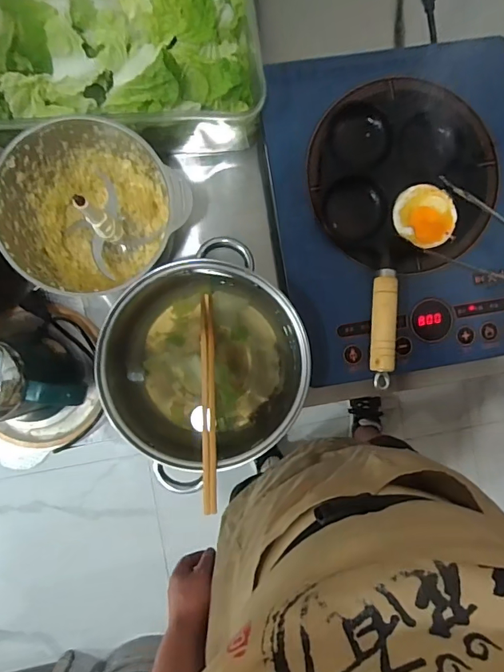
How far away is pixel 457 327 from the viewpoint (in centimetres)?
54.5

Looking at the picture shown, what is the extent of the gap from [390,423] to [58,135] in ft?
4.069

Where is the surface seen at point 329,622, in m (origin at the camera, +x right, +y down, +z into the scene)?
(0.047, 0.175, 0.266)

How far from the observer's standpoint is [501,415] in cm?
142.5

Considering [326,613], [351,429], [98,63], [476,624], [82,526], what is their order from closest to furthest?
[476,624]
[326,613]
[98,63]
[351,429]
[82,526]

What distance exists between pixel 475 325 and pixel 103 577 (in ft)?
5.112

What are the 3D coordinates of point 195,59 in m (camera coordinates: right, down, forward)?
(-0.063, -0.310, 0.517)

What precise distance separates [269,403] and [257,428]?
0.120 feet

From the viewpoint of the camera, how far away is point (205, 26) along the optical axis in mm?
508

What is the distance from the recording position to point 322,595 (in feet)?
0.915

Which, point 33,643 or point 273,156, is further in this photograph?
point 33,643

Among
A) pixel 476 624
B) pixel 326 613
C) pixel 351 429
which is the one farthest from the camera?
pixel 351 429

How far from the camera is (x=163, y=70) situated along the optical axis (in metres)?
0.472

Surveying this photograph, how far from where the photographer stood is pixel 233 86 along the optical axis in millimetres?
527

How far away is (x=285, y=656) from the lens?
10.37 inches

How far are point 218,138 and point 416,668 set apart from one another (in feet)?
1.949

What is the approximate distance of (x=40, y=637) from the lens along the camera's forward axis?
145.0 cm

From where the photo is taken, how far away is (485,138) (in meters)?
0.551

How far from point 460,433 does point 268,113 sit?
1.265 metres

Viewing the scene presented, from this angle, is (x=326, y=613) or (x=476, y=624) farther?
(x=326, y=613)

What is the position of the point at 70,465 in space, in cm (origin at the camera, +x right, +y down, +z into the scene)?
(-55.6, 40.0, 139.6)

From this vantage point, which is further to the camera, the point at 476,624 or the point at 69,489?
the point at 69,489

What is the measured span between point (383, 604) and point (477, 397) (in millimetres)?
1326
